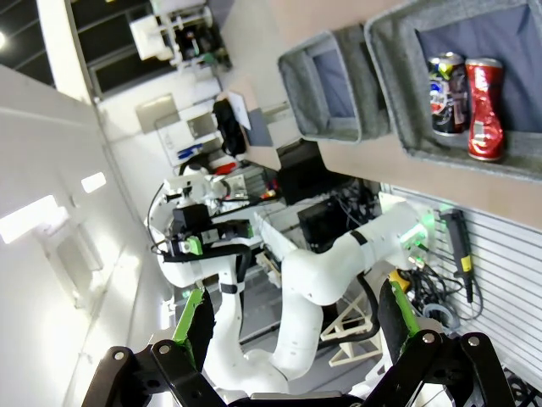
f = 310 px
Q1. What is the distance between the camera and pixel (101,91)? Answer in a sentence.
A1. The depth of pixel (101,91) is 5.12 m.

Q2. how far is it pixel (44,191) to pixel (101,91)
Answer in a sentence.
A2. The straight-line distance between pixel (44,191) and pixel (101,91) is 3.64 m.

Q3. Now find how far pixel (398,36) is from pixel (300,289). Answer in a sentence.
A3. As the crow flies, pixel (300,289) to pixel (398,36) is 0.59 m.

